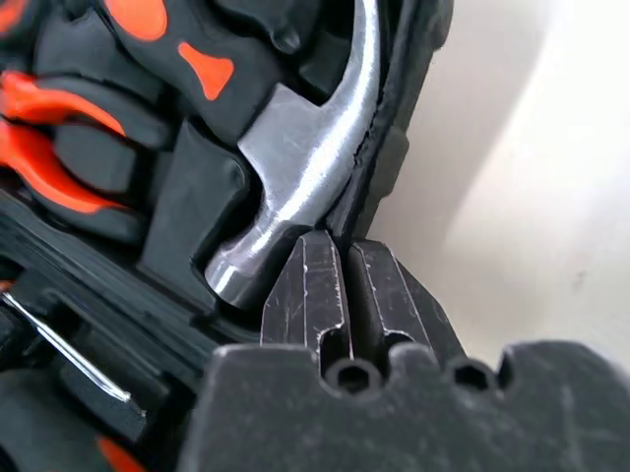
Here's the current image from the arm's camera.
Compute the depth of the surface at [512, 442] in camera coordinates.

41 mm

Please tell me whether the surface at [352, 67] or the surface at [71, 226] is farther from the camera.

the surface at [71, 226]

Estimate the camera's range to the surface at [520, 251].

118 mm

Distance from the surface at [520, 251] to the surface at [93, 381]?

150 mm

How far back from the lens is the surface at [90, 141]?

138 mm

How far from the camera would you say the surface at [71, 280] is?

141 mm

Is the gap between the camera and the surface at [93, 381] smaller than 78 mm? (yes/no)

no

